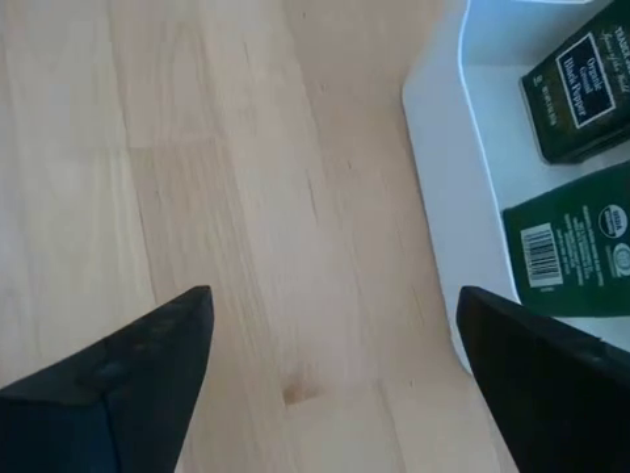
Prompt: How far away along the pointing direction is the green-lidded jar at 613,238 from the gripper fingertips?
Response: Still 4.8 centimeters.

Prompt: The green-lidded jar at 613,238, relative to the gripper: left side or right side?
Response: Right, that's it.

